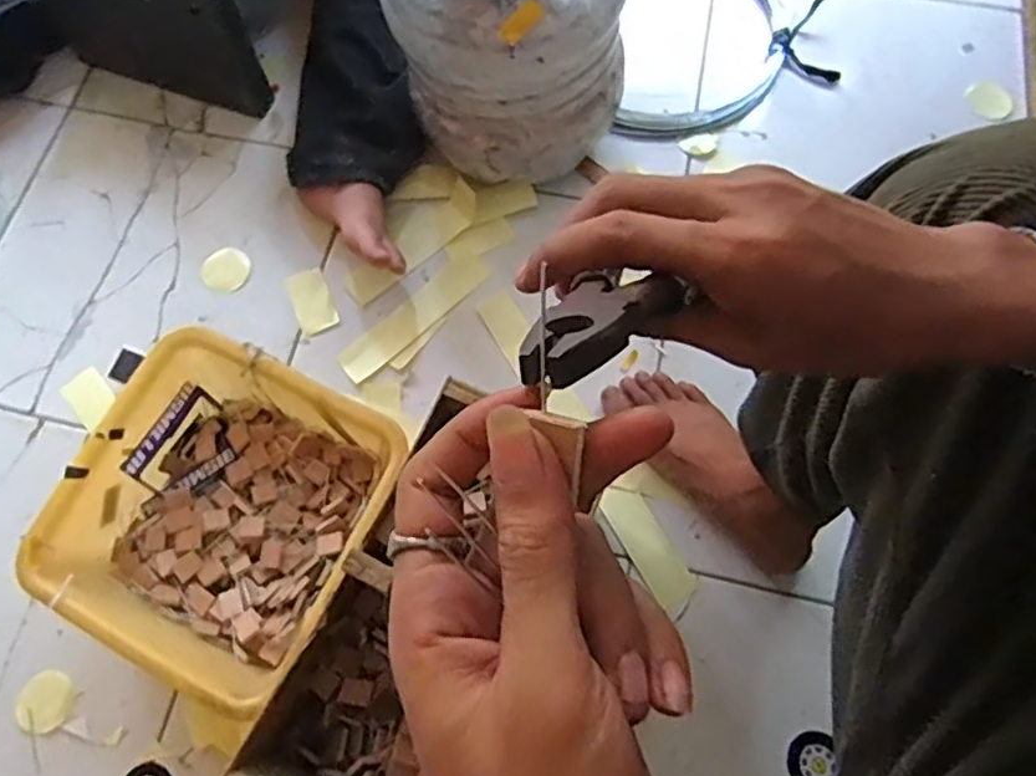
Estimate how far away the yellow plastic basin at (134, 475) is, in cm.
73.0
